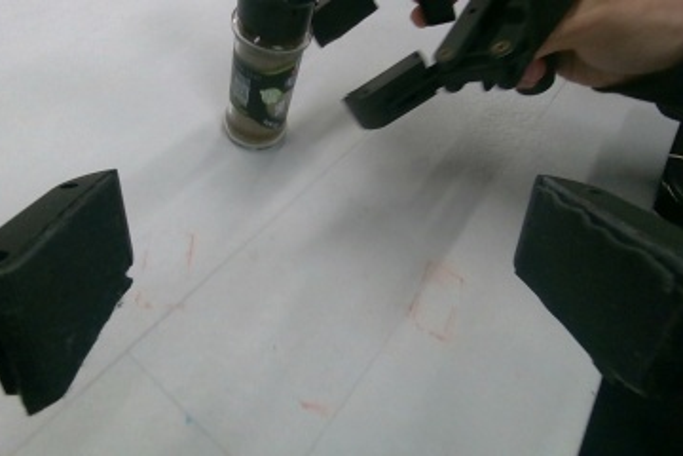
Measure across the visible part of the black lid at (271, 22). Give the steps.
Real span ≈ 3.2 cm
Opposite edges: (241, 22), (308, 22)
Span in pixels = 308 − 241 = 67 px
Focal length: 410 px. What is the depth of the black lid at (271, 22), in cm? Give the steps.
Depth = focal length × real span ÷ span in pixels = 410 × 3.2 ÷ 67 = 19.6 cm
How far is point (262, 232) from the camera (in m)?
0.237
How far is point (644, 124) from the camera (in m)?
0.381
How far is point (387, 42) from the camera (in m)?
0.359
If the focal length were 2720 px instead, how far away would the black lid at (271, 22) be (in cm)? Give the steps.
Depth = focal length × real span ÷ span in pixels = 2720 × 3.2 ÷ 67 = 129.9 cm
